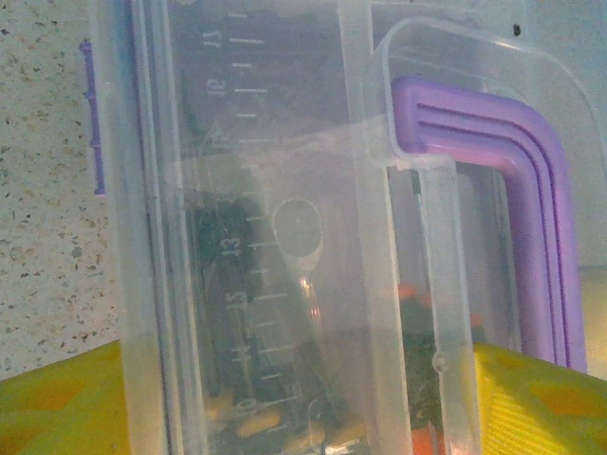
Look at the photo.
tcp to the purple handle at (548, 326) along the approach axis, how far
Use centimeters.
1.8 cm.
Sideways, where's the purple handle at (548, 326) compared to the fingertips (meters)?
Right by 0.072 m.
